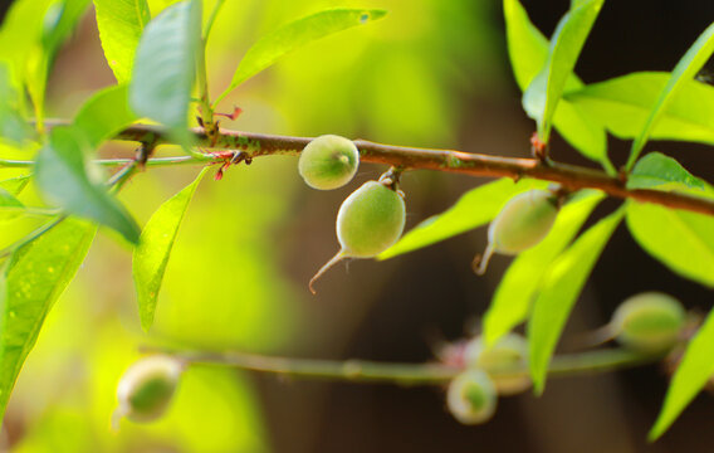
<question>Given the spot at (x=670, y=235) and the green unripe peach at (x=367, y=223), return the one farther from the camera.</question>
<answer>The spot at (x=670, y=235)</answer>
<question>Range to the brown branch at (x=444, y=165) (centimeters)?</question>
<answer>22.3cm</answer>
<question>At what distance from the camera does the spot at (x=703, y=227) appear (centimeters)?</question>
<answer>27.9cm</answer>
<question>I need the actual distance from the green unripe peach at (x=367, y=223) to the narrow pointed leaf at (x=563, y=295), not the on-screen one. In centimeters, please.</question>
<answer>8.0cm</answer>
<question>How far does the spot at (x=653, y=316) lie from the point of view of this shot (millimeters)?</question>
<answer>339mm</answer>
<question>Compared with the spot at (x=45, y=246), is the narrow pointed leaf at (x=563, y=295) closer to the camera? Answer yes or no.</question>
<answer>No</answer>
